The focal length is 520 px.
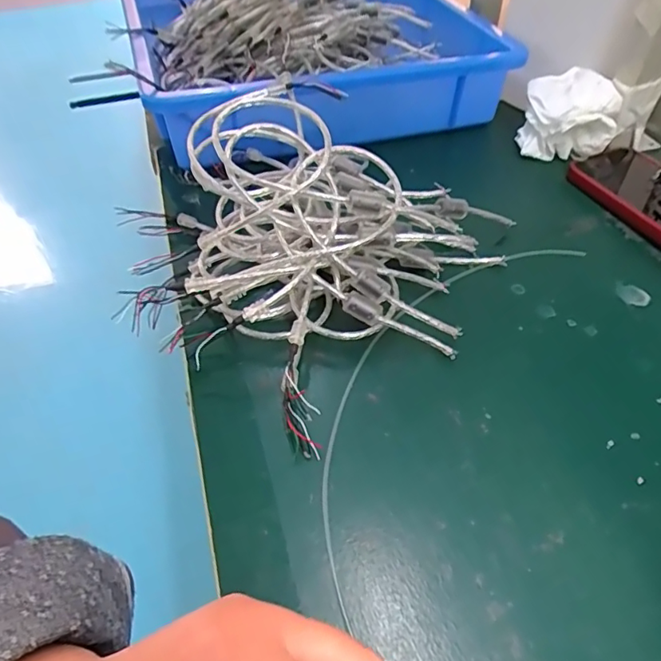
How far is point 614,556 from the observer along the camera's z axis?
283 millimetres

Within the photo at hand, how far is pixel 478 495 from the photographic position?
0.308 m

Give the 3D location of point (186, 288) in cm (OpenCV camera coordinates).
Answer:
(-9.4, -2.7, 34.3)

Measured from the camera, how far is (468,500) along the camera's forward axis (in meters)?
0.306

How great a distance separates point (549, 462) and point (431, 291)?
0.495 ft

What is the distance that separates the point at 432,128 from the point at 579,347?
292 millimetres

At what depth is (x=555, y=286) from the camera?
416 mm

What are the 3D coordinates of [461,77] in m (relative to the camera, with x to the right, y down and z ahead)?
(0.128, -0.249, 0.513)

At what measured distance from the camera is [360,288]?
0.358 metres

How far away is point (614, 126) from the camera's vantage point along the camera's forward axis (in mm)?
500

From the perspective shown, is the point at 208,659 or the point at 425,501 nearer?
the point at 208,659

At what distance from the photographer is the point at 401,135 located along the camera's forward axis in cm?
54.2

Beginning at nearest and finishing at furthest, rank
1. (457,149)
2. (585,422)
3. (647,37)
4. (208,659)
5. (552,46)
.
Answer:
(208,659) < (585,422) < (647,37) < (457,149) < (552,46)

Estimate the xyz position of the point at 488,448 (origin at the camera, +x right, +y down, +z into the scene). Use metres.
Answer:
(0.099, 0.074, 0.327)

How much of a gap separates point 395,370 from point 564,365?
0.389 ft

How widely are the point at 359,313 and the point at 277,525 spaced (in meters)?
0.146

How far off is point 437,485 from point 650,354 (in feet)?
0.622

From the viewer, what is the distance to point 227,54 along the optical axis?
556 millimetres

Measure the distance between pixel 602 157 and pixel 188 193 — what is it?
40.9 cm

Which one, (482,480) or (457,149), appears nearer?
(482,480)

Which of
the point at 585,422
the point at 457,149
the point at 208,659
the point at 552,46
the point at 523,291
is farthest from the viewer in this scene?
the point at 552,46

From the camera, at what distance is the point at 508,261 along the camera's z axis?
431 mm

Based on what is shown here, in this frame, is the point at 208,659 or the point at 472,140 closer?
the point at 208,659
